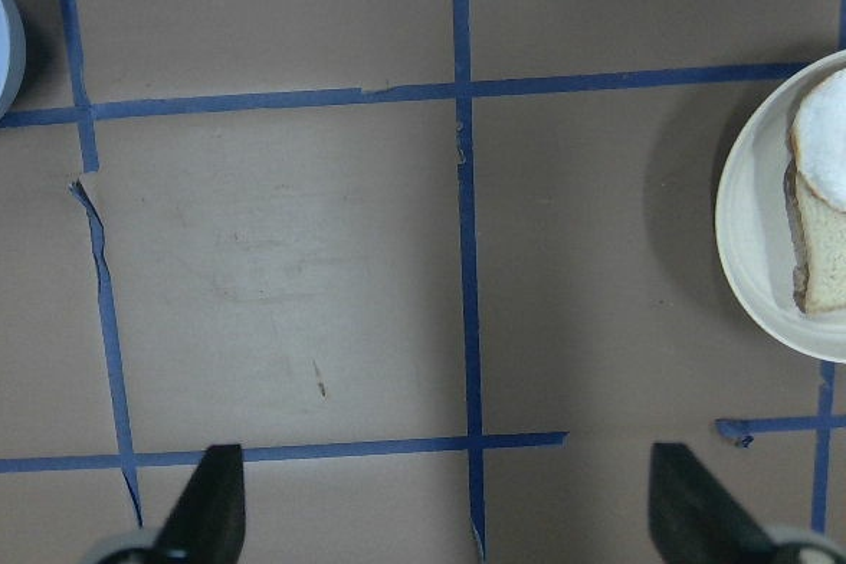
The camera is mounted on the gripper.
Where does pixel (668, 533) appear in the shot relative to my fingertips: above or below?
In the shot, pixel (668, 533) is below the fingertips.
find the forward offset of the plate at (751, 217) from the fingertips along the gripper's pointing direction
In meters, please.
The plate at (751, 217) is 0.273 meters ahead.
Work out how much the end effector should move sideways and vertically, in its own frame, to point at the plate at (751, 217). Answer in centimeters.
It's 21.7 centimeters to the right and 2.9 centimeters up in the gripper's frame.
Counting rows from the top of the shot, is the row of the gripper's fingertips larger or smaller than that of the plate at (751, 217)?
The row number is larger for the gripper's fingertips.
